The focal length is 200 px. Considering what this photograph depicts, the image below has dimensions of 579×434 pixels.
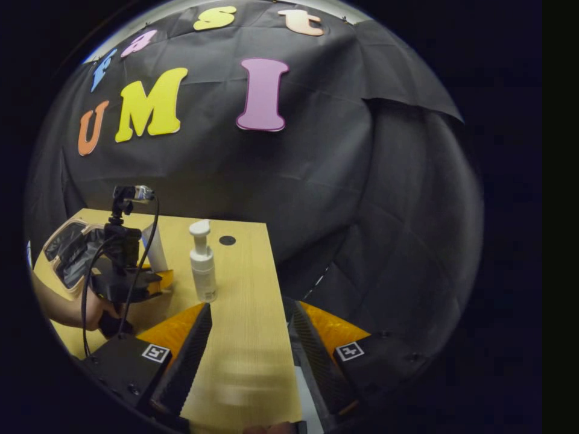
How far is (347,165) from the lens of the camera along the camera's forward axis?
802 millimetres

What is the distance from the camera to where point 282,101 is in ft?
2.07

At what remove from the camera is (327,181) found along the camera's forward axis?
811 mm

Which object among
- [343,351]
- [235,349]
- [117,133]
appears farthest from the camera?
[117,133]

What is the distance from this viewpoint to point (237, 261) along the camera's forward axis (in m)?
0.57

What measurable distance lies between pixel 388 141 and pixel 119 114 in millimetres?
1149

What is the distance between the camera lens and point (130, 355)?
42 millimetres

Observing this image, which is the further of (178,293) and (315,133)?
(315,133)

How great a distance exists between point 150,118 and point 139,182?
323 mm

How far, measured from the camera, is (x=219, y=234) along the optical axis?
2.258 ft

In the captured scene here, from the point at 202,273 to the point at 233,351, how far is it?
19.3 cm

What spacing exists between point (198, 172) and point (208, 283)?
0.52 metres

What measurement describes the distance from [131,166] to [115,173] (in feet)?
0.33

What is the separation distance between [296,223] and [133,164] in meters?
0.78

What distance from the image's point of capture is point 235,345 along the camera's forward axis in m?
0.31

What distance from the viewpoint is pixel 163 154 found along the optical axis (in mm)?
626

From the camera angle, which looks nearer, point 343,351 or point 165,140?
point 343,351

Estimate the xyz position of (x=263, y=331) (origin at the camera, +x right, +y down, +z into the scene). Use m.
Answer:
(-0.044, 0.278, 0.358)

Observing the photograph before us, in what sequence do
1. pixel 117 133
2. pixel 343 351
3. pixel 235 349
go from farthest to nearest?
pixel 117 133 > pixel 235 349 > pixel 343 351

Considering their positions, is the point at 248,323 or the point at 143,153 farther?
the point at 143,153

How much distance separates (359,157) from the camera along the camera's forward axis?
81.6cm

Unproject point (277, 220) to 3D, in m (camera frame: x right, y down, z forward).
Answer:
(-0.051, 0.017, 0.850)

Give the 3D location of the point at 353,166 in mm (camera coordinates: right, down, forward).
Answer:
(288, -253, 824)
